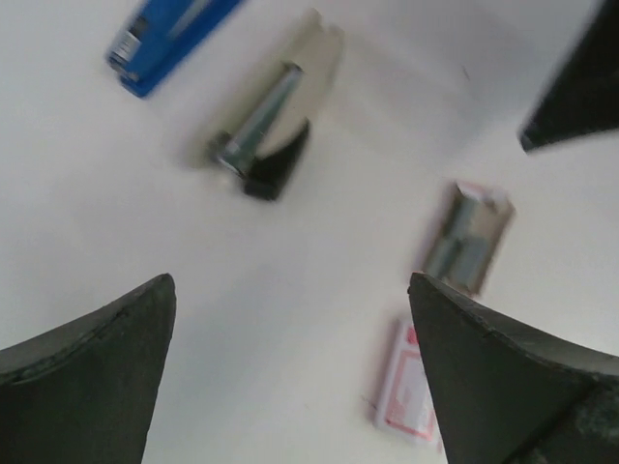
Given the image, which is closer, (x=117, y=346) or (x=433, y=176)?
(x=117, y=346)

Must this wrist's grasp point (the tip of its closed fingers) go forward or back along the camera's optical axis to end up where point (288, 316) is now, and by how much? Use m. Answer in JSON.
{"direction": "forward", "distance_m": 0.128}

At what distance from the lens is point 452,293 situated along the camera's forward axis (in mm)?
121

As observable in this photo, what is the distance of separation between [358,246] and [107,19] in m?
0.307

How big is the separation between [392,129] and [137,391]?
0.261 meters

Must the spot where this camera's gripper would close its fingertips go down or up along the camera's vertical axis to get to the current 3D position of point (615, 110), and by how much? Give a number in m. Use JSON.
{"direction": "up", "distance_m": 0.073}

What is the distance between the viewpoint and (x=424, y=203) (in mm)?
295

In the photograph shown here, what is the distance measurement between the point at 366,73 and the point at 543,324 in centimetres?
22.1

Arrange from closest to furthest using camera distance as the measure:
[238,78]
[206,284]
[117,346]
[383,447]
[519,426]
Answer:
[519,426], [117,346], [383,447], [206,284], [238,78]

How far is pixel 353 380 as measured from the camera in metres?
0.262

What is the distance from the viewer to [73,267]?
29.8 centimetres

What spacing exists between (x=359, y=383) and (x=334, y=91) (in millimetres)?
216

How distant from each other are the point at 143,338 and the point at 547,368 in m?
0.097

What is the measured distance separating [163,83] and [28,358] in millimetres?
315

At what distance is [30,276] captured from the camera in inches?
11.72

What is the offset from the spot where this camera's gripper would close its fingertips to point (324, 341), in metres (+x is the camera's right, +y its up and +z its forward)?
(0.016, -0.053, 0.121)

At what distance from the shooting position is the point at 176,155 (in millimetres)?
322

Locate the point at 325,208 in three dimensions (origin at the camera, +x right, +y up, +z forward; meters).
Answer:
(0.011, 0.017, 0.299)

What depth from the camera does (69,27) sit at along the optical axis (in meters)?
0.371

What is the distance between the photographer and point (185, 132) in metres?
0.328

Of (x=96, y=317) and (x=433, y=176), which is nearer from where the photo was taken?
(x=96, y=317)

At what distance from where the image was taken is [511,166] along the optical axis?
0.984 feet

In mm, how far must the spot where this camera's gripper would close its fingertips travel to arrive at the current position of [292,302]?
134

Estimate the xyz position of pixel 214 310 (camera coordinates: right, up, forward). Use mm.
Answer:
(-65, -54, 281)

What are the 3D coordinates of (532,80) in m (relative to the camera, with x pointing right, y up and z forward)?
(0.170, 0.115, 0.321)

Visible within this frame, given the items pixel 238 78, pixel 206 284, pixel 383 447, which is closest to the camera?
pixel 383 447

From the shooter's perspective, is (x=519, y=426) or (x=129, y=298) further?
(x=129, y=298)
